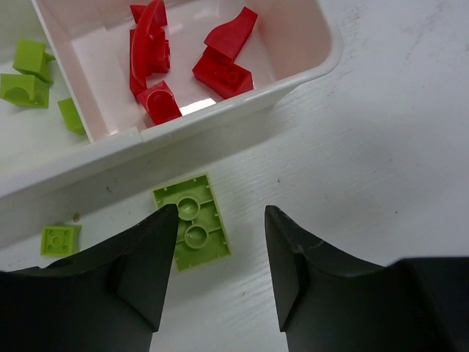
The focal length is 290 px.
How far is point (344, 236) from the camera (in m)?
0.19
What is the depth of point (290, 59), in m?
0.16
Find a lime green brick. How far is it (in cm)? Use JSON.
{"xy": [59, 241], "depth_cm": 15.7}
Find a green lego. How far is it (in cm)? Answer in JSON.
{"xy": [202, 243], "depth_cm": 15.2}
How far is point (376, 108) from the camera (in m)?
0.19
